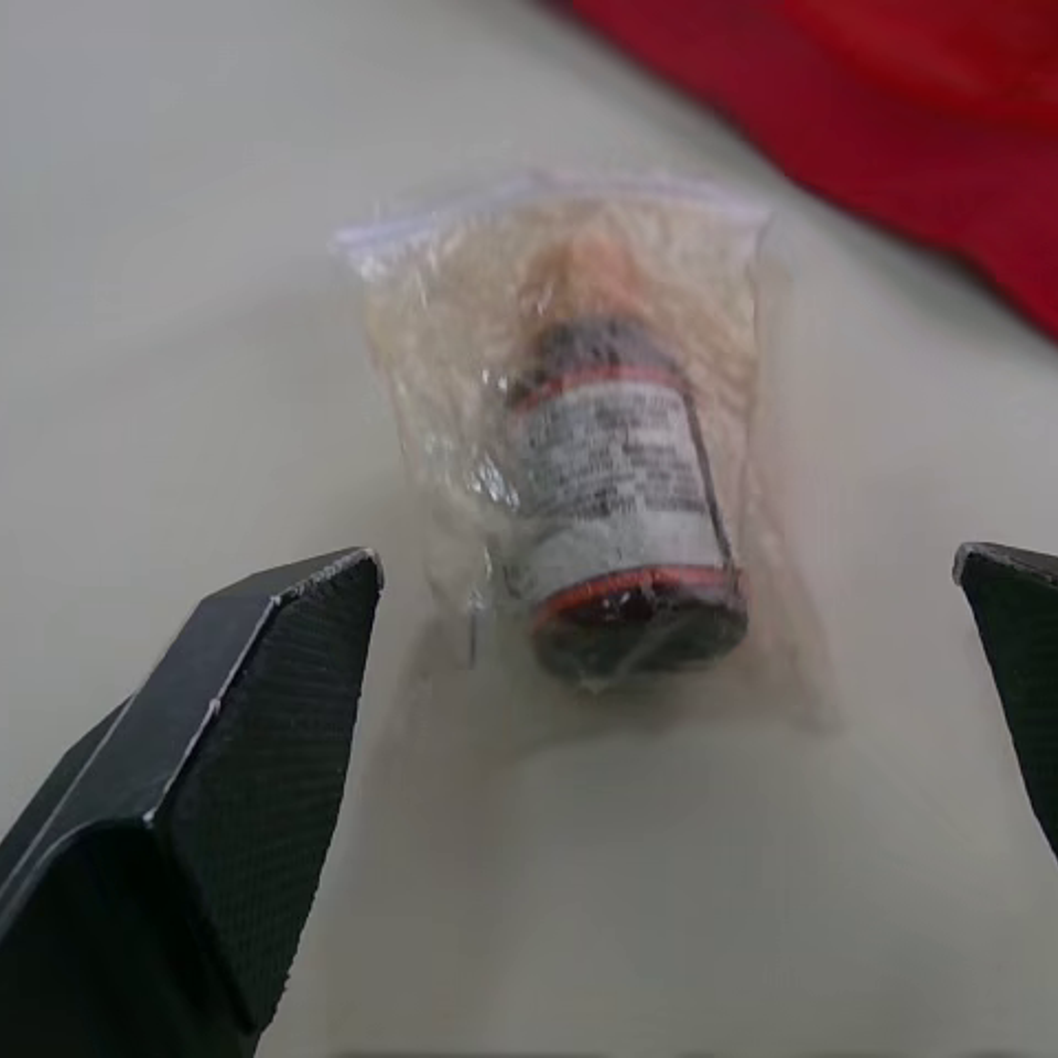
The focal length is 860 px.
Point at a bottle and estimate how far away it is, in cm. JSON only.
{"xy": [624, 571], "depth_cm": 10.1}
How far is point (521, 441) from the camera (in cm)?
11.4
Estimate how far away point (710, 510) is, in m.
0.107
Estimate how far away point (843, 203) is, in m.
0.157
